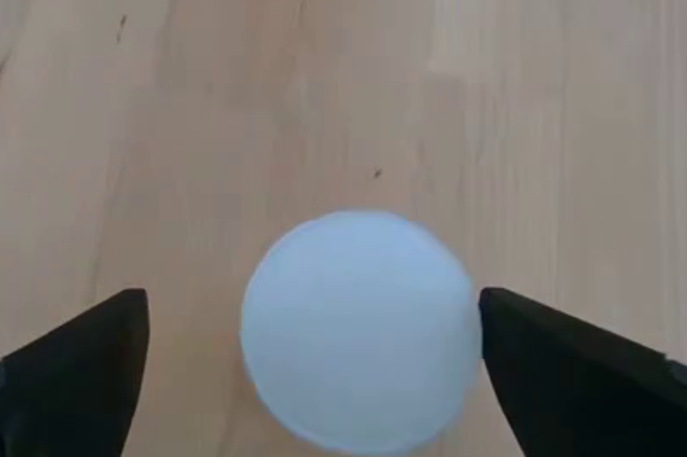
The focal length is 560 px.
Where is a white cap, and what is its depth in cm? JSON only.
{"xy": [359, 331], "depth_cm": 9.9}
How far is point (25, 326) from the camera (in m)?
0.16
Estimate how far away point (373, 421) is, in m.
0.10
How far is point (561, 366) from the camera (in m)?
0.08
